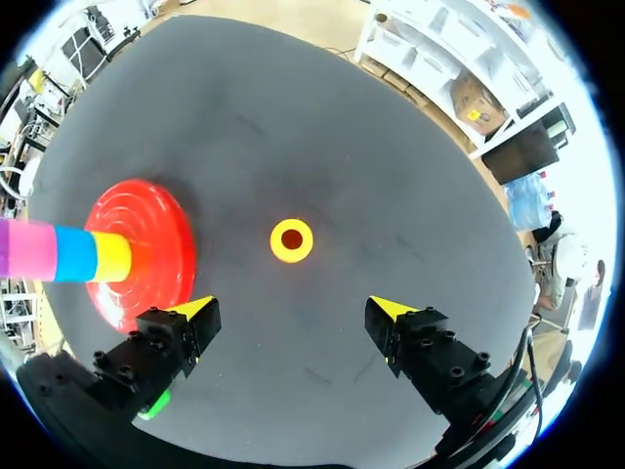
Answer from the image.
Measured from the camera, is the spot at pixel (444, 185) farther than the orange cylinder at (291, 240)? Return a boolean.
Answer:
true
Measured from the camera, is the spot at pixel (389, 106) farther than the spot at pixel (410, 372)? Return a boolean.
Answer:
true
Measured from the camera, is the spot at pixel (282, 393) farther than the spot at pixel (236, 124)? Return a boolean.
Answer:
false
Give me the range from the camera to the spot at pixel (286, 172). Give it in millimetres.
Answer:
191 mm
what's the real distance the orange cylinder at (291, 240) to the spot at pixel (236, 124)
Give it in millimetres.
Answer:
148 mm
